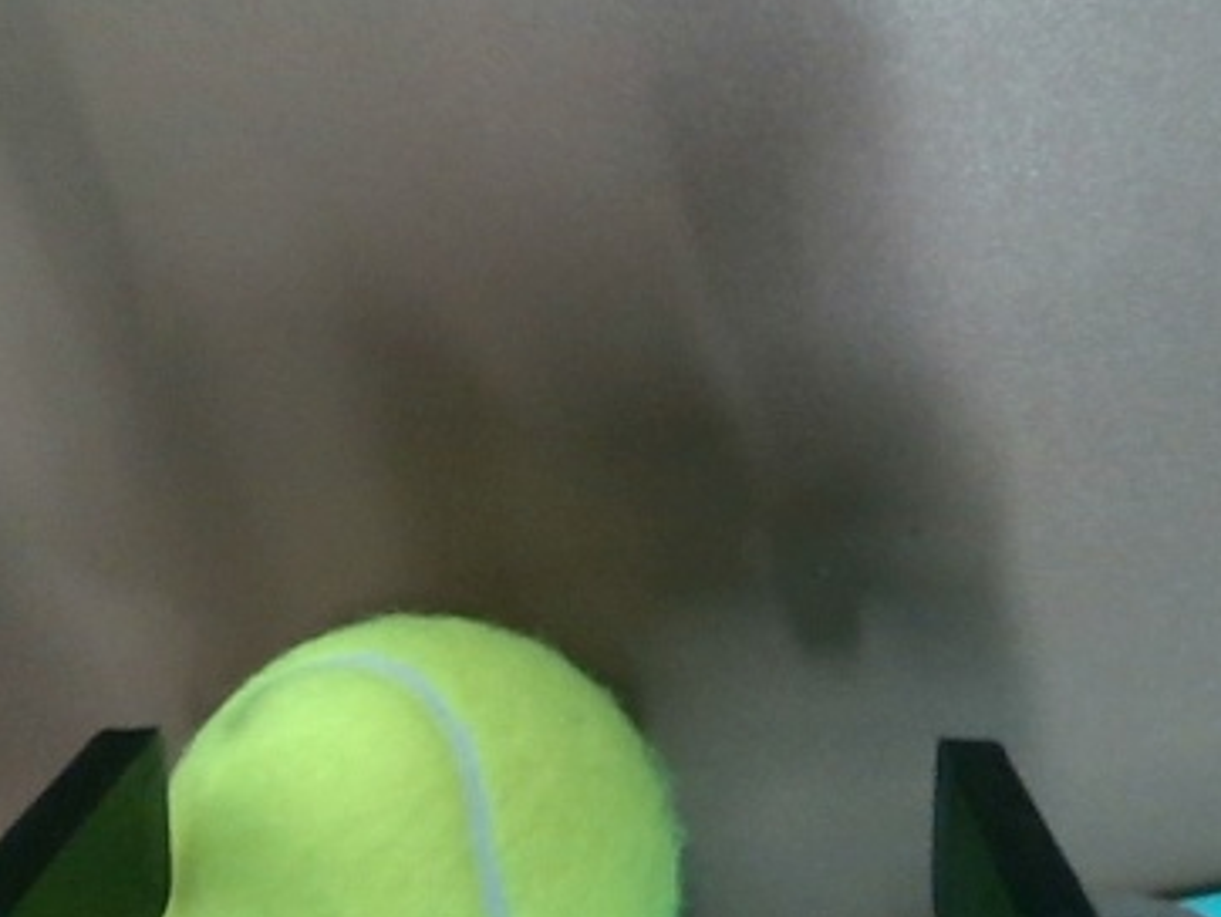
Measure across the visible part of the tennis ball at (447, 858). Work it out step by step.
Actual size ≈ 6.3 cm
Edges: (173, 858), (676, 858)
Size in the image = 676 - 173 = 503 px
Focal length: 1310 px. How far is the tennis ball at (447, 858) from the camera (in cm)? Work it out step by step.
Distance from the camera = focal length × actual size / size in the image = 1310 × 6.3 / 503 = 16.4 cm
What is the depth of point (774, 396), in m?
0.184
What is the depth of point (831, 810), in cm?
19.8
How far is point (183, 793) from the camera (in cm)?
15.8
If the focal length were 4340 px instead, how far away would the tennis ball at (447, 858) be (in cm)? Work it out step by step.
Distance from the camera = focal length × actual size / size in the image = 4340 × 6.3 / 503 = 54.4 cm
